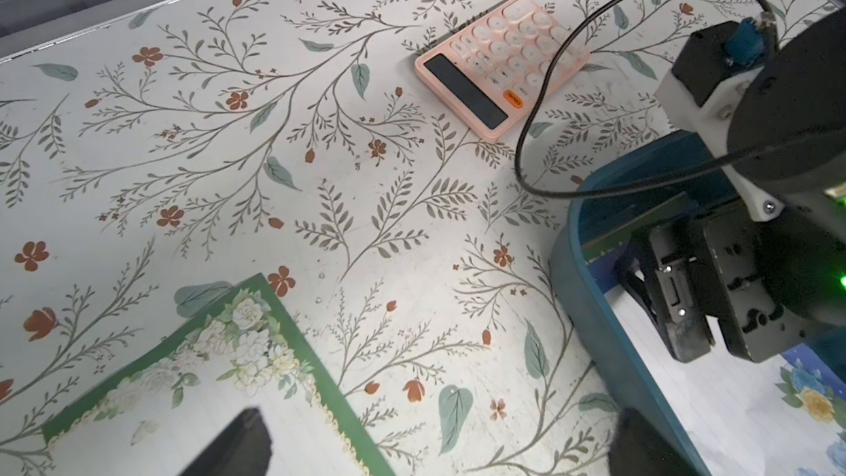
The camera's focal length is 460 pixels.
Q1. What is the distance between the camera and the pinkish calculator in cm? Return JSON.
A1. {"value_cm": 35.9}

Q2. Grasp planning: width of the pinkish calculator in cm? Return JSON.
A2. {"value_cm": 8.4}

